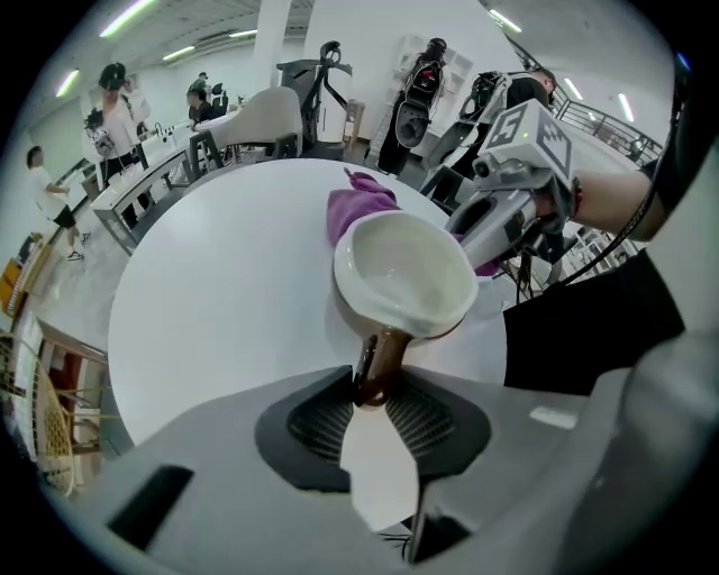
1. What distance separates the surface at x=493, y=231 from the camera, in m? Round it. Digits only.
0.12
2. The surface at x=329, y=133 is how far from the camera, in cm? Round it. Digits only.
149
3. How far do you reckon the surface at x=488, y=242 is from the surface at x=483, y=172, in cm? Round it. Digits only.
9
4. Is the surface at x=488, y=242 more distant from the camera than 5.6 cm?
yes
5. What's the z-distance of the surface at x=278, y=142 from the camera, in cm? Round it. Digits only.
43
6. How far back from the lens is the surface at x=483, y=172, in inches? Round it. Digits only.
6
